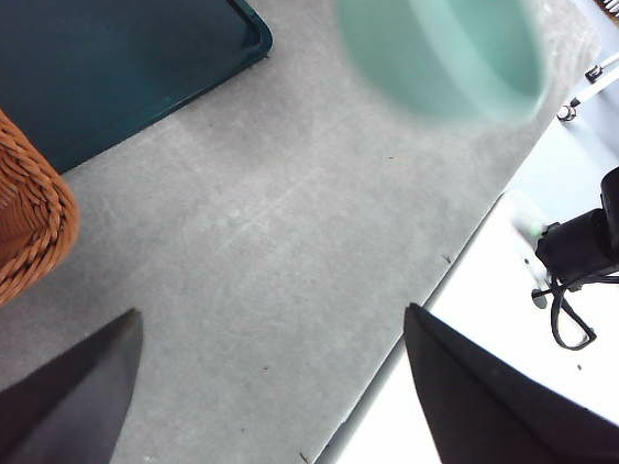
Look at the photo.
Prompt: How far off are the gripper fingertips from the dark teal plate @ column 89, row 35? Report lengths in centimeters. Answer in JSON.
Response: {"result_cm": 33}

